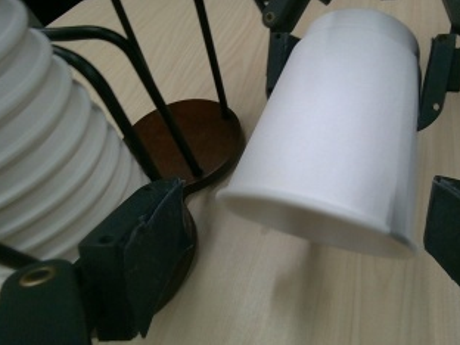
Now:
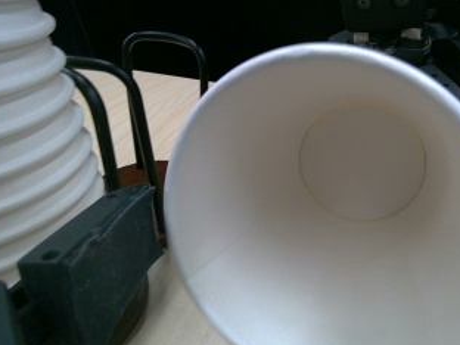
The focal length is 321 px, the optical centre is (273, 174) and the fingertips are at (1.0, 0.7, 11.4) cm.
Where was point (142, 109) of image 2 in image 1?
[145, 68]
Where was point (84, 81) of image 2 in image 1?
[78, 59]
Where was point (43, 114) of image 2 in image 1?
[52, 114]
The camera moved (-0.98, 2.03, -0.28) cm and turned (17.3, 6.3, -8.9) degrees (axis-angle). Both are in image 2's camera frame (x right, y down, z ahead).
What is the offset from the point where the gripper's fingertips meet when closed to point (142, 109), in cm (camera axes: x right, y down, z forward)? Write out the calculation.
Same point in image 1: (145, 68)
Lens distortion: small
Corrected for the turn = (145, 68) rotated by (-17.3, -6.3, 8.9) degrees = (122, 145)
Parallax in y = 145 − 109 = 36 px
Pixels from centre = 145 − 174 = -29 px
Depth = (focal length × move down − pixels from centre × move ahead) ÷ parallax = (321 × 2.03 − (-29) × (-0.28)) ÷ 36 = (651.63 − 8.12) ÷ 36 = 643.51 ÷ 36 = 17.9 cm
Right of the camera = (x − centre x) × depth ÷ focal length = (142 − 273) × 17.9 ÷ 321 = -7.3 cm
Down from the camera = (y − centre y) × depth ÷ focal length = (109 − 174) × 17.9 ÷ 321 = -3.6 cm
From the fingertips = (right, down, depth) − fingertips = (-7.3, -3.6, 17.9) − (1.0, 0.7, 11.4) = (-8.3, -4.3, 6.5) cm
Between the fingers? no
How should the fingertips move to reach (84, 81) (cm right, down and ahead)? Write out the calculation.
Same point in image 1: (78, 59)
Lens distortion: small
Corrected for the turn = (78, 59) rotated by (-17.3, -6.3, 8.9) degrees = (57, 125)
Parallax in y = 125 − 81 = 44 px
Pixels from centre = 125 − 174 = -49 px
Depth = (focal length × move down − pixels from centre × move ahead) ÷ parallax = (321 × 2.03 − (-49) × (-0.28)) ÷ 44 = (651.63 − 13.72) ÷ 44 = 637.91 ÷ 44 = 14.5 cm
Right of the camera = (x − centre x) × depth ÷ focal length = (84 − 273) × 14.5 ÷ 321 = -8.5 cm
Down from the camera = (y − centre y) × depth ÷ focal length = (81 − 174) × 14.5 ÷ 321 = -4.2 cm
From the fingertips = (right, down, depth) − fingertips = (-8.5, -4.2, 14.5) − (1.0, 0.7, 11.4) = (-9.5, -4.9, 3.1) cm
Between the fingers? no
